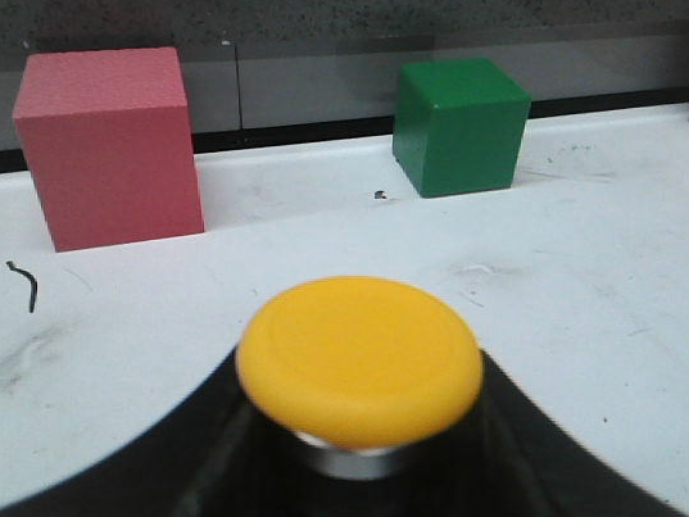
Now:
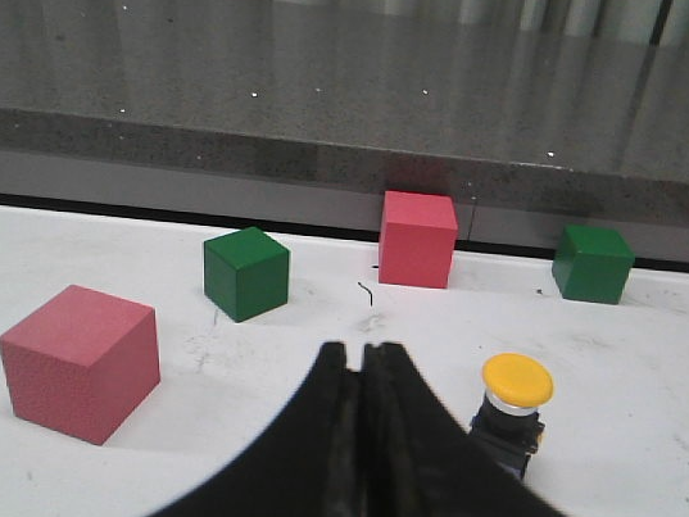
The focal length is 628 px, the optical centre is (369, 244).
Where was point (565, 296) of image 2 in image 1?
[424, 194]
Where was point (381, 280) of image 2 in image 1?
[58, 245]
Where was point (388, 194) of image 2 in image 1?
[31, 60]
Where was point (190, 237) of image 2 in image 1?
out of view
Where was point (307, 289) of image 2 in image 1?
out of view
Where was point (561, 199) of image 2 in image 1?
[385, 18]
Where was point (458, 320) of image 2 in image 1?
[232, 292]
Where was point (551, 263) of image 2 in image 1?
[390, 140]
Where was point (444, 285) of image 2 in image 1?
[198, 224]
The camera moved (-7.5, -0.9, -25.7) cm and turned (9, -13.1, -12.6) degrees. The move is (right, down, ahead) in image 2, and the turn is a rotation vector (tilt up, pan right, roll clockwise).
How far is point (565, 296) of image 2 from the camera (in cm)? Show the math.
Same point in image 1: (424, 194)
Lens distortion: small
Corrected for the turn = (424, 194) rotated by (-9, 13.1, 12.6) degrees = (573, 323)
Parallax in y = 323 − 296 = 27 px
Pixels from centre = 323 − 244 = 79 px
Depth = (focal length × move down − pixels from centre × move ahead) / parallax = (628 × (-0.9) − 79 × (-25.7)) / 27 = (-565.2 − (-2030.3)) / 27 = 1465.1 / 27 = 54.3 cm
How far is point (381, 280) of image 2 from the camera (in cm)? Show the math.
Same point in image 1: (58, 245)
Lens distortion: small
Corrected for the turn = (58, 245) rotated by (-9, 13.1, 12.6) degrees = (216, 292)
Parallax in x = 216 − 381 = -165 px
Pixels from centre = 216 − 369 = -153 px
Depth = (focal length × move right − pixels from centre × move ahead) / parallax = (628 × (-7.5) − (-153) × (-25.7)) / (-165) = (-4710 − 3932.1) / (-165) = -8642.1 / (-165) = 52.4 cm
